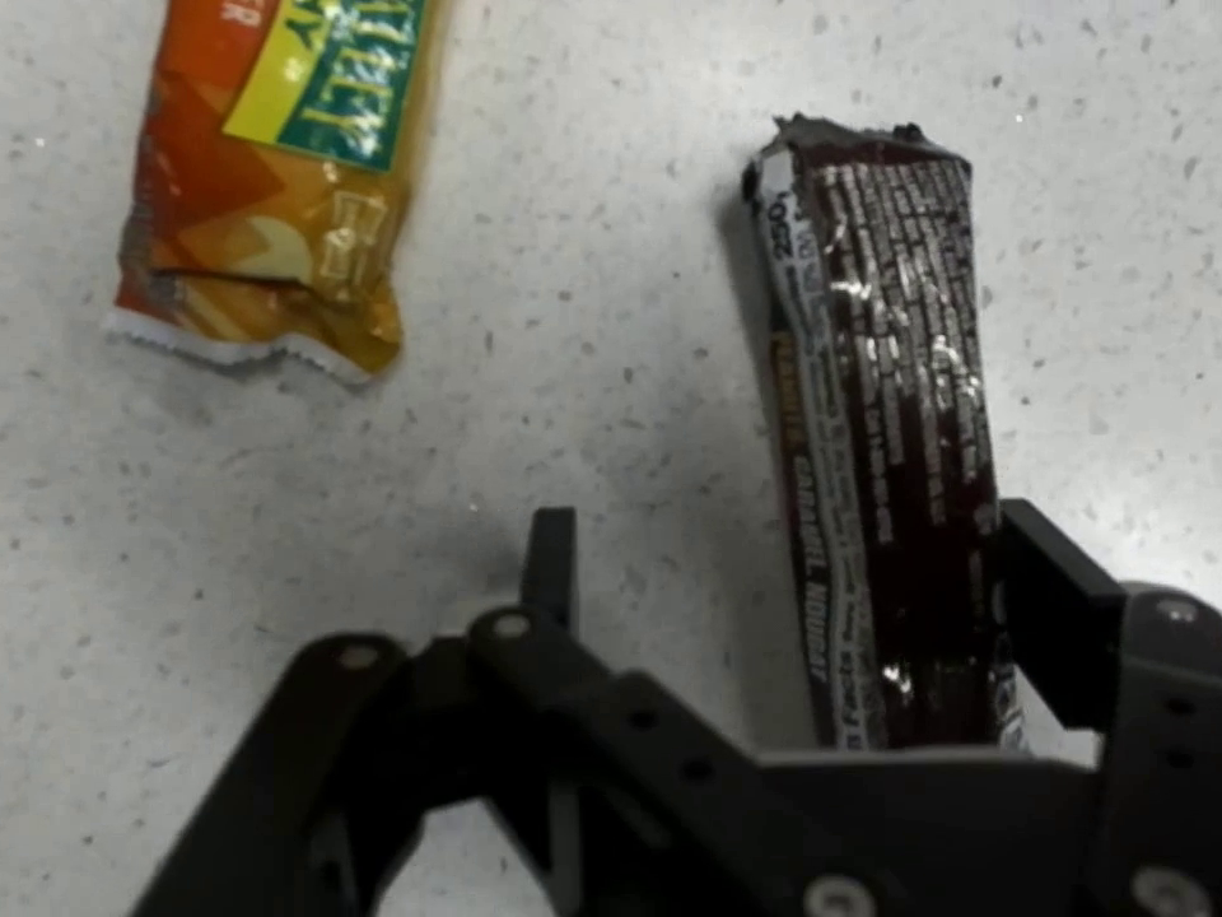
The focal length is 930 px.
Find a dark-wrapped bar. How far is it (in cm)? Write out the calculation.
Location: (904, 420)
Opposite edges: (777, 441), (988, 422)
Span in pixels = √((988 − 777)² + (441 − 422)²) = 212 px
Actual span ≈ 3.4 cm
Distance from the camera = focal length × actual span ÷ span in pixels = 930 × 3.4 ÷ 212 = 14.9 cm
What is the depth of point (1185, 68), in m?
0.160
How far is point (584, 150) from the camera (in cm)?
16.4
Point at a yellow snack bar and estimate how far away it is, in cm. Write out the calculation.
Location: (280, 190)
Opposite edges: (136, 157), (411, 193)
Span in pixels = √((411 − 136)² + (193 − 157)²) = 277 px
Actual span ≈ 4.1 cm
Distance from the camera = focal length × actual span ÷ span in pixels = 930 × 4.1 ÷ 277 = 13.8 cm
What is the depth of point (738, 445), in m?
0.169
